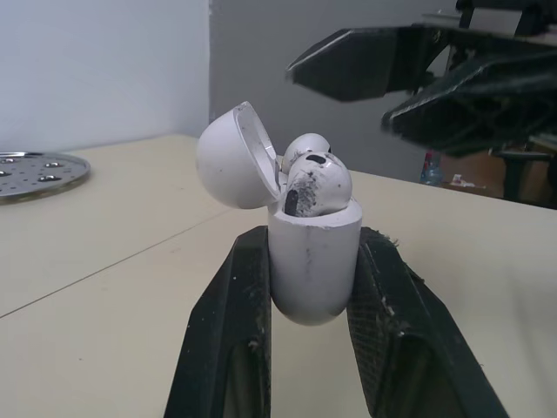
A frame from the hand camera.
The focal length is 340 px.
Prompt: Can you tell how far the lid @ (237,156) is from the camera?
Response: 0.071 metres.

Prompt: Would you mind estimating how wide the lid @ (237,156) is?
Response: 0.018 metres.

